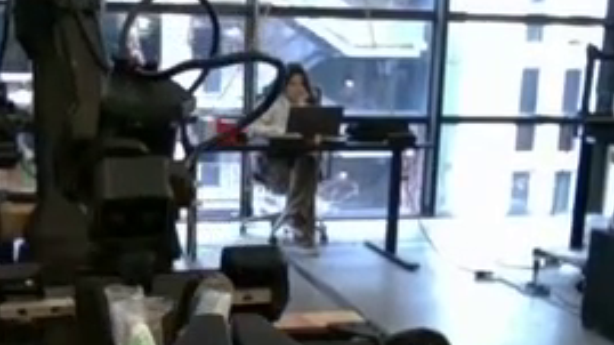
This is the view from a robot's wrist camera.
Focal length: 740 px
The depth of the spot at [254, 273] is 450mm.
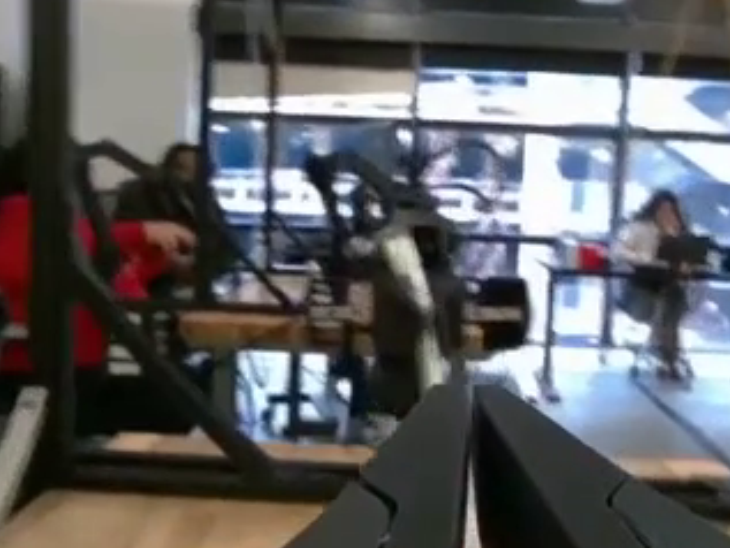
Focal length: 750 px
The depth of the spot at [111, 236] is 1957mm.
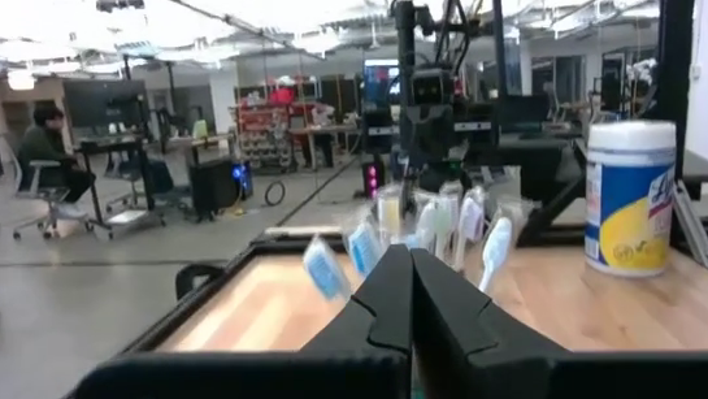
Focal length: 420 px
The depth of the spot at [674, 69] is 646mm.
